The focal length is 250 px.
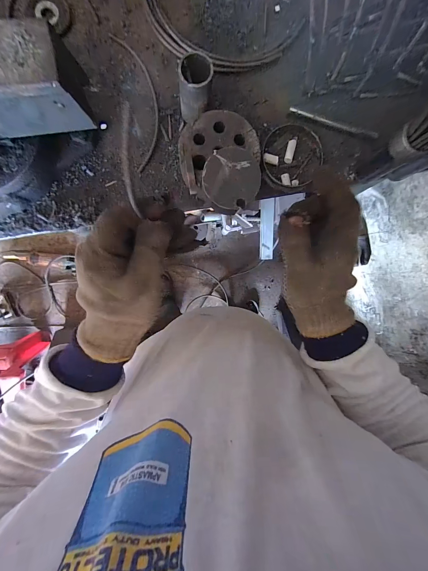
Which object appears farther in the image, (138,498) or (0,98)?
(0,98)

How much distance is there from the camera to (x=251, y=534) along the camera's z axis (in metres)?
0.14

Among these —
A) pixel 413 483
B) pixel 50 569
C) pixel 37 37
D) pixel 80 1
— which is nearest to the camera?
pixel 50 569

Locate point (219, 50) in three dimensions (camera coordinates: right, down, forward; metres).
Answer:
(0.009, -0.344, 0.364)

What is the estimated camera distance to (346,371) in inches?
10.02

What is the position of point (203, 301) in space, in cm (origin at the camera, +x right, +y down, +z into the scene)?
(-5.4, 8.0, 126.2)

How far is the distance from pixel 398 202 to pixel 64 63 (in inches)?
32.58

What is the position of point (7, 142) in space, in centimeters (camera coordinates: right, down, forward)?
(-24.2, -16.8, 29.1)

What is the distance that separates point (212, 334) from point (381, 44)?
16.18 inches

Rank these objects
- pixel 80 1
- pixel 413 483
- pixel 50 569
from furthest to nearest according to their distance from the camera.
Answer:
pixel 80 1
pixel 413 483
pixel 50 569

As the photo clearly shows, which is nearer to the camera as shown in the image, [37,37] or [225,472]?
[225,472]

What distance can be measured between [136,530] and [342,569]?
0.11 metres

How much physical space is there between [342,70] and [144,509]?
508 mm

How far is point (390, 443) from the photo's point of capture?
0.26 metres

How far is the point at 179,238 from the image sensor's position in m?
0.23

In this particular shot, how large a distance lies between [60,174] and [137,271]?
25.0cm

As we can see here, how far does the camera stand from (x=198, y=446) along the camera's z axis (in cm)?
18.0

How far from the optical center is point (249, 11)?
36.7 centimetres

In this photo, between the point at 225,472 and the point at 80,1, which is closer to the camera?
the point at 225,472

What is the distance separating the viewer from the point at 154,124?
36.2 cm

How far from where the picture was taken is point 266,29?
0.37 meters

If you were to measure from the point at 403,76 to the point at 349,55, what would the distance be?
7.8cm

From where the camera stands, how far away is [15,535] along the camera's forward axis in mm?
138
